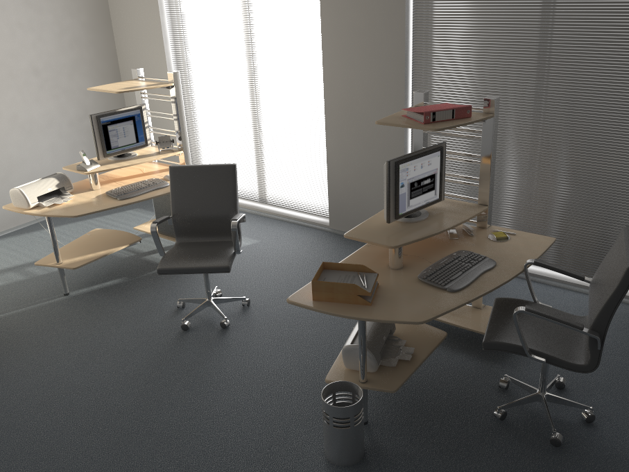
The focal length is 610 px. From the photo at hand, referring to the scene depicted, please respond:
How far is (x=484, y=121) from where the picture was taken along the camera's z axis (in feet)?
12.1

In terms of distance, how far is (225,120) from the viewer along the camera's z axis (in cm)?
629

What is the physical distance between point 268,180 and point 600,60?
3283 millimetres

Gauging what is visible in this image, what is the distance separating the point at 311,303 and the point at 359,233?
0.61 meters

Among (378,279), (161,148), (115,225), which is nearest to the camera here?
(378,279)

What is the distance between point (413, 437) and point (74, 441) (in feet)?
6.02

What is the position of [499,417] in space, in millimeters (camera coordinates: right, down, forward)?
(1005, 984, 3328)

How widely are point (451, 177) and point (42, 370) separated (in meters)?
3.32

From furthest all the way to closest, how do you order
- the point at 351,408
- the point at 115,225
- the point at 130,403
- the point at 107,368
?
the point at 115,225 > the point at 107,368 > the point at 130,403 > the point at 351,408

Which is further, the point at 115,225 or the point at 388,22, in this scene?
the point at 115,225

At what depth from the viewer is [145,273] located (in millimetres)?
5242

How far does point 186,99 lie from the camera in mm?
6550

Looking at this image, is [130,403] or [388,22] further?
[388,22]

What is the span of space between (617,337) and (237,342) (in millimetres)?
2522

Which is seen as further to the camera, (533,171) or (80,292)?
(80,292)

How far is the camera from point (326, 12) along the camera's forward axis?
5.06 metres

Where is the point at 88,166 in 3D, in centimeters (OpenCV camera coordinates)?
(-182, -56, 499)

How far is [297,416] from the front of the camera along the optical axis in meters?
3.48

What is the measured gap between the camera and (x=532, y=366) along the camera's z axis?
3.78 meters

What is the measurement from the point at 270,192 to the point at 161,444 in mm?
3363

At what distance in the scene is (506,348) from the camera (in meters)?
3.07

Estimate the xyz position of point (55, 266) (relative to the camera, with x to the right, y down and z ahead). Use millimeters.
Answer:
(-1998, 238, 4802)

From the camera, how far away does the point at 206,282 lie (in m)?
4.45
